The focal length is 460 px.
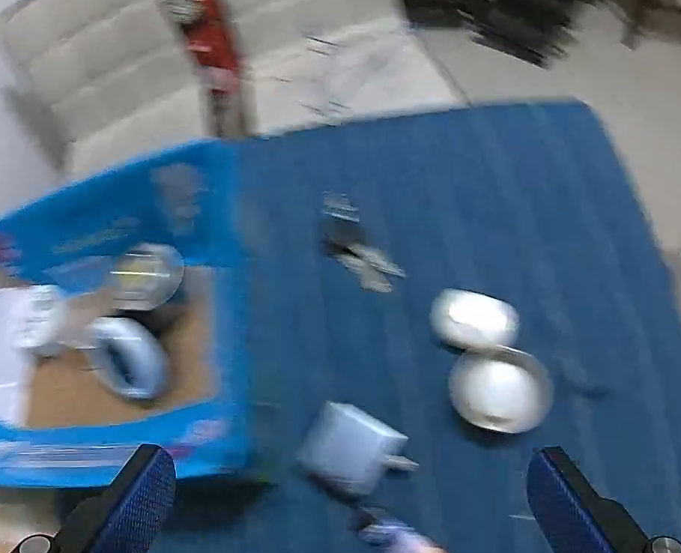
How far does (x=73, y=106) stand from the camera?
0.951m

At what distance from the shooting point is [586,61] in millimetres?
1433

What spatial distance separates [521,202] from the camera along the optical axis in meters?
0.394

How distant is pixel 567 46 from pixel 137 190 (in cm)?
174.0

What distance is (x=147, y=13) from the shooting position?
83.5 centimetres

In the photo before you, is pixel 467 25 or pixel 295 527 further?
pixel 467 25

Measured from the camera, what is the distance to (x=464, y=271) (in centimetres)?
37.6

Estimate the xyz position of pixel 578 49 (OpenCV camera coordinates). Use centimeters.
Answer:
(90.6, -90.2, 146.3)

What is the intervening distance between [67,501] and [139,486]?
368mm

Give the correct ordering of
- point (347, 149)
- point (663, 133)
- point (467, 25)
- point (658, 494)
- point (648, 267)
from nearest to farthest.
point (658, 494) < point (648, 267) < point (347, 149) < point (663, 133) < point (467, 25)

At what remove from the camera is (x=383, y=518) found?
0.991ft

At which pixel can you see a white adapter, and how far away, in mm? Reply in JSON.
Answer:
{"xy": [353, 449], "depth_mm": 306}

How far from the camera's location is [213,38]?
1440 millimetres

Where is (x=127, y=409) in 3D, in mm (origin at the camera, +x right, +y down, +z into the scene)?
(-191, 115, 370)

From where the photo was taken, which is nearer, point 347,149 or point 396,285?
point 396,285

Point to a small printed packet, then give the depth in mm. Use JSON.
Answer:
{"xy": [409, 551], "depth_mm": 284}

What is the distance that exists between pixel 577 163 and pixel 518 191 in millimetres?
77

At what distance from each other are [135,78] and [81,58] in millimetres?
148

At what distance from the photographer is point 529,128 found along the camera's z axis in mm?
428
